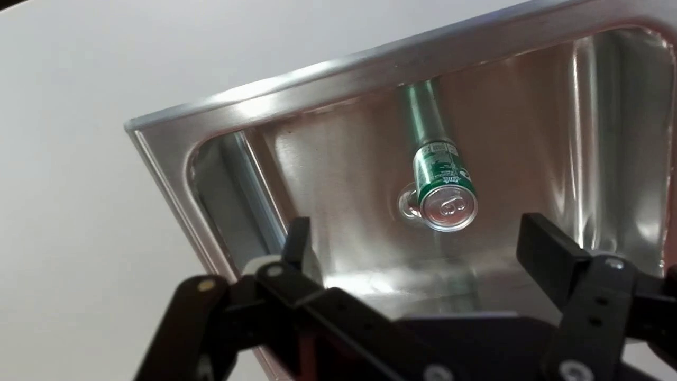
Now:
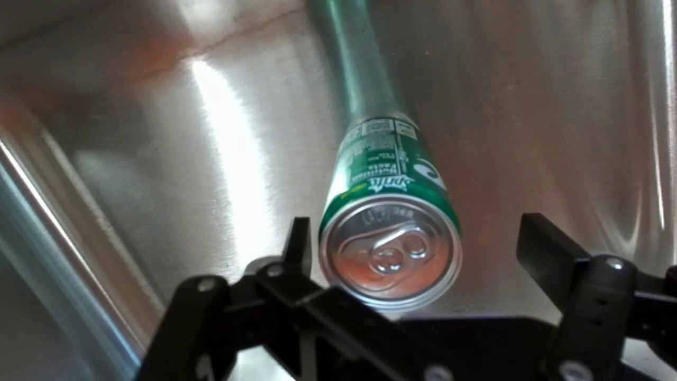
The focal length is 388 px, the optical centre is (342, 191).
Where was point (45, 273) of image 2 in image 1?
[263, 218]
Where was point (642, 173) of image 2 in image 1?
[564, 183]
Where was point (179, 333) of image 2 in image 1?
on the gripper
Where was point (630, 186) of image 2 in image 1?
[558, 189]
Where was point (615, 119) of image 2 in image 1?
[551, 157]
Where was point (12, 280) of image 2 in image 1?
[251, 221]
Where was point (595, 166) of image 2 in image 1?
[541, 178]
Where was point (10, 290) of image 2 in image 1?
[251, 225]
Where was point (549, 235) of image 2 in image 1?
on the gripper
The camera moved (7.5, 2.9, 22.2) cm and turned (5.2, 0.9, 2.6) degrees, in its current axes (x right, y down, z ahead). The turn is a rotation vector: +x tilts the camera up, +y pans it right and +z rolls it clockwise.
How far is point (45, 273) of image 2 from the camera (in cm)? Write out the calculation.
In image 1: (263, 218)
Lens distortion: small
Without the rotation = (263, 218) rotated by (-5.2, -0.9, -2.6) degrees = (258, 258)
Parallax in x = 258 - 45 = 213 px
Pixels from centre = 258 - 342 = -84 px
Depth = (focal length * move right - pixels from centre * move ahead) / parallax = (388 * 7.5 - (-84) * 22.2) / 213 = (2910 - (-1864.8)) / 213 = 4774.8 / 213 = 22.4 cm
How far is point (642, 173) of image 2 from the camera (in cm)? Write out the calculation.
In image 1: (564, 183)
Lens distortion: small
Without the rotation = (564, 183) rotated by (-5.2, -0.9, -2.6) degrees = (556, 208)
Parallax in x = 556 - 642 = -86 px
Pixels from centre = 556 - 342 = 214 px
Depth = (focal length * move right - pixels from centre * move ahead) / parallax = (388 * 7.5 - 214 * 22.2) / (-86) = (2910 - 4750.8) / (-86) = -1840.8 / (-86) = 21.4 cm
